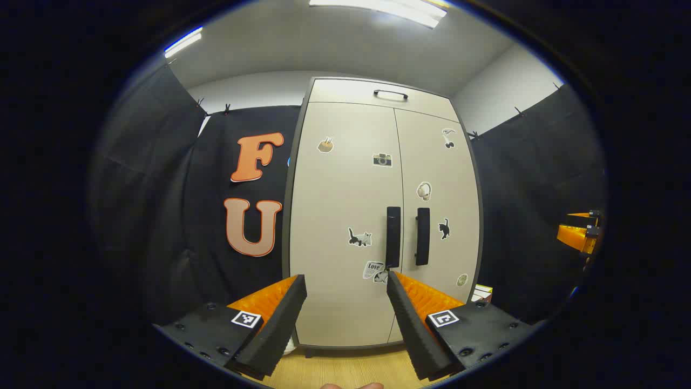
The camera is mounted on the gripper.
Estimate depth: the surface at [422, 269]. Answer in centimeters.
35.5
What's the distance to the handle at pixel [390, 94] from the camera position, in centimeters?
48.0
Distance from camera: which is greater, the surface at [425, 181] or the surface at [209, 260]?
surface at [209, 260]
Determine whether the surface at [415, 145] is positioned farther from the camera than the surface at [326, 322].
yes
For this image, determine the depth of the shoe cabinet at pixel [378, 216]. Answer in centimeters.
37.8
Give me the depth of the surface at [300, 206]. Answer in centimeters.
37.1
How long would a straight line from the handle at pixel [390, 94] to the shoe cabinet at pixel [378, 216] be, in centimeters?
46.8
How far is the surface at [444, 102] from where the picture was taken, in centimeters?
50.3
